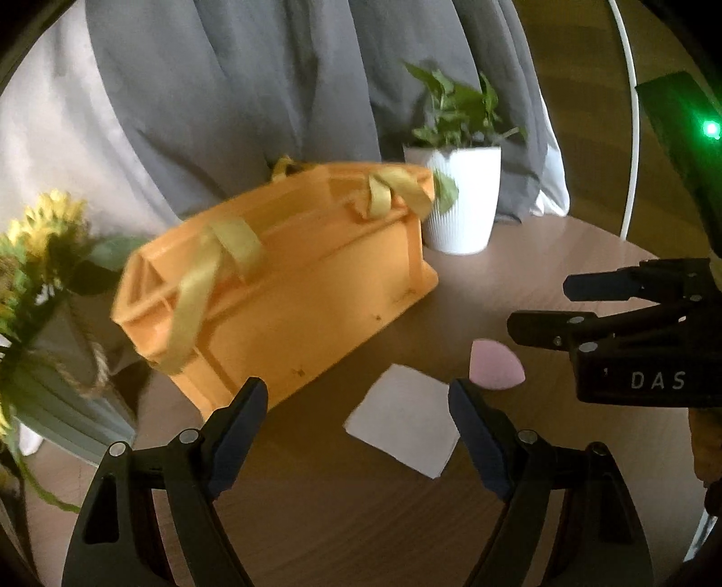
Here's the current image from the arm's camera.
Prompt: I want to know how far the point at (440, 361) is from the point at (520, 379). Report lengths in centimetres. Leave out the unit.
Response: 7.4

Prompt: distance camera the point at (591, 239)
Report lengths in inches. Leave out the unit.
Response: 14.6

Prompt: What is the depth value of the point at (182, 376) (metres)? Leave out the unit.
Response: 0.177

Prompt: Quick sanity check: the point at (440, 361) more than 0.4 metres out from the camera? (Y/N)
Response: N

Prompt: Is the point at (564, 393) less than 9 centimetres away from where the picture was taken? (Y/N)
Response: N

